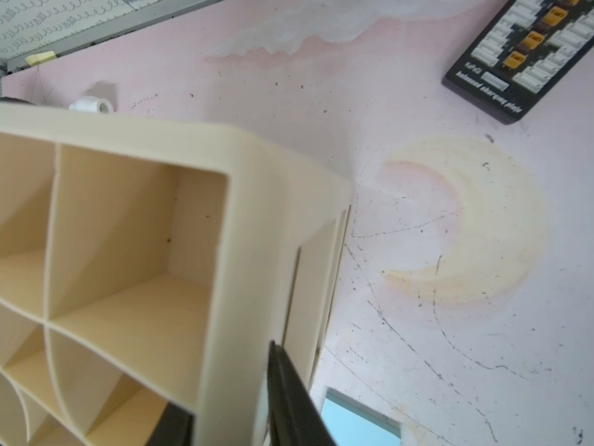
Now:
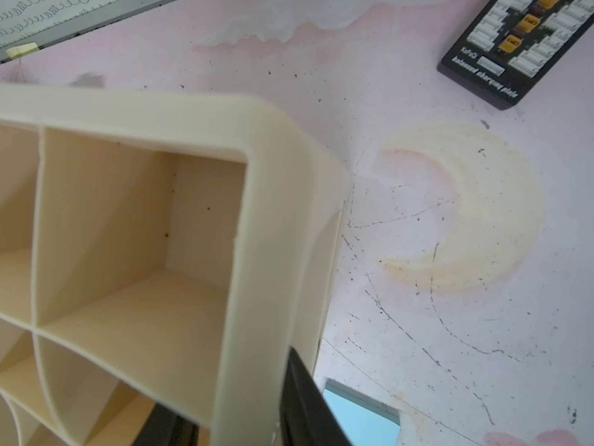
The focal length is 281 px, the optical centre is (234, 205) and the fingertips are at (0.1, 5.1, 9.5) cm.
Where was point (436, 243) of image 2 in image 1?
[439, 256]
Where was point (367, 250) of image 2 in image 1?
[370, 261]
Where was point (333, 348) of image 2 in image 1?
[334, 357]
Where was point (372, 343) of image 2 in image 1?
[373, 354]
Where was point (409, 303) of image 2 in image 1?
[411, 315]
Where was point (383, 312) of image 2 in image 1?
[385, 323]
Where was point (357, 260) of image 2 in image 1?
[360, 270]
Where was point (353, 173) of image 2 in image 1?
[356, 183]
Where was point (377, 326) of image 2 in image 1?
[379, 337]
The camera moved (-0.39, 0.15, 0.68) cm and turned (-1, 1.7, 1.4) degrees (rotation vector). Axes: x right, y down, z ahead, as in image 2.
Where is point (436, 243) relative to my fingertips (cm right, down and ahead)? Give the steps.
Same point in image 1: (439, 256)
Lens distortion: small
With the camera's turn undone = (439, 256) rotated by (1, -1.7, -1.4) degrees = (427, 245)
Shift in x = 427 - 436 = -9 px, too small to triangulate
Estimated depth: about 27.2 cm
Right of the camera: about 19.6 cm
Down from the camera: about 3.5 cm
Offset = (right, down, depth) - fingertips = (19.6, 3.5, 27.2) - (0.1, 5.1, 9.5) = (19.5, -1.6, 17.7) cm
Between the fingers? no
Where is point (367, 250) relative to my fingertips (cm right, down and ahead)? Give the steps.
Same point in image 1: (370, 261)
Lens distortion: small
With the camera's turn undone = (370, 261) rotated by (1, -1.7, -1.4) degrees = (361, 252)
Shift in x = 361 - 367 = -6 px, too small to triangulate
Estimated depth: about 29.7 cm
Right of the camera: about 14.1 cm
Down from the camera: about 4.5 cm
Offset = (right, down, depth) - fingertips = (14.1, 4.5, 29.7) - (0.1, 5.1, 9.5) = (14.0, -0.6, 20.2) cm
Between the fingers? no
